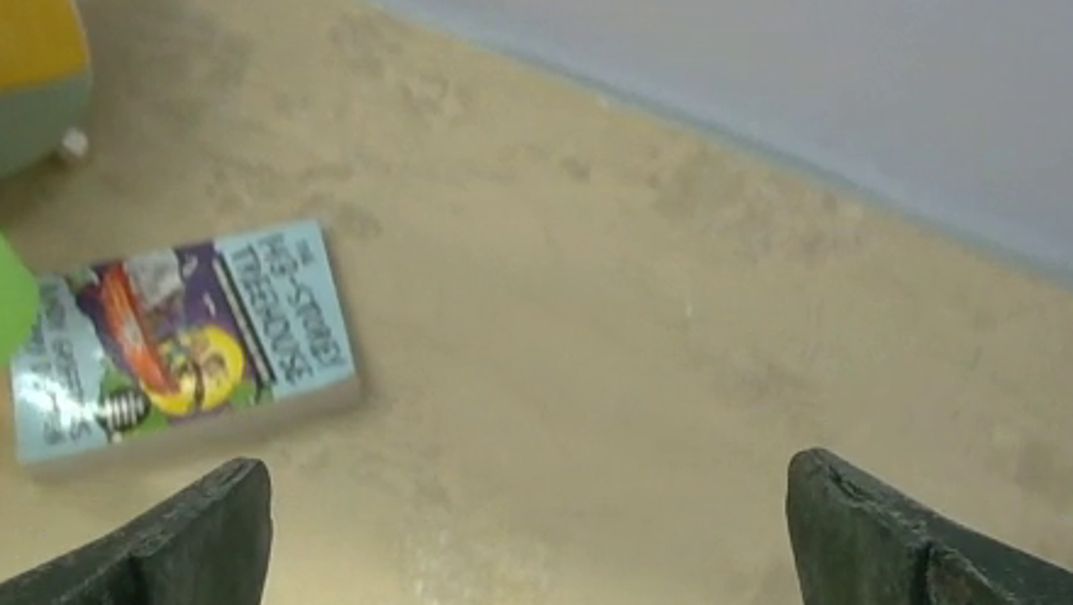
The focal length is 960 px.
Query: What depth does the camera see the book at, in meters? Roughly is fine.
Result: 0.58 meters
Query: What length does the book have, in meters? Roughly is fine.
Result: 0.20 meters
